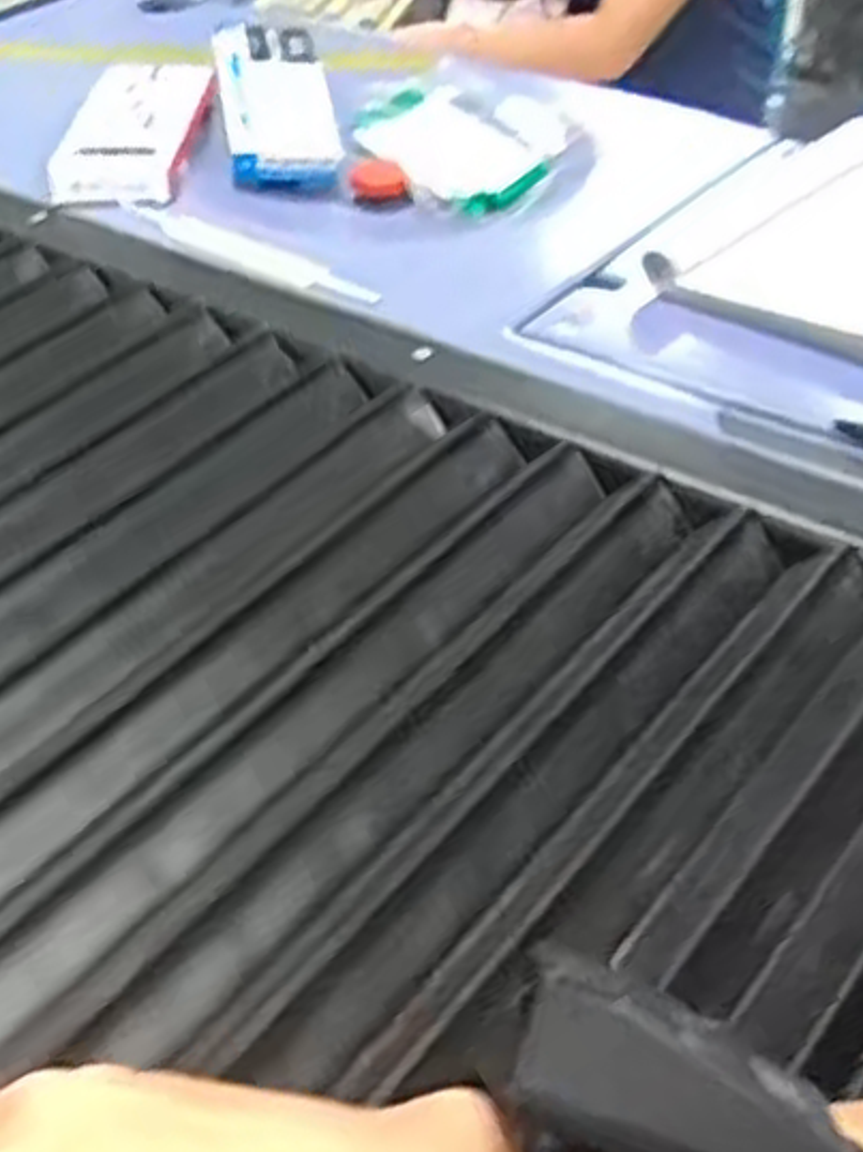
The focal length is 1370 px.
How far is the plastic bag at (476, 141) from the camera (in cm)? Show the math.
Edges: (351, 131), (556, 162)
Real size ≈ 13.4 cm
Size in the image = sqrt((556 - 351)^2 + (162 - 131)^2) = 207 px
Depth = focal length * real size / size in the image = 1370 * 13.4 / 207 = 88.7 cm
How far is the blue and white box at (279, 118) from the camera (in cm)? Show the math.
Edges: (258, 22), (294, 192)
Real size ≈ 11.3 cm
Size in the image = sqrt((294 - 258)^2 + (192 - 22)^2) = 174 px
Depth = focal length * real size / size in the image = 1370 * 11.3 / 174 = 89.0 cm
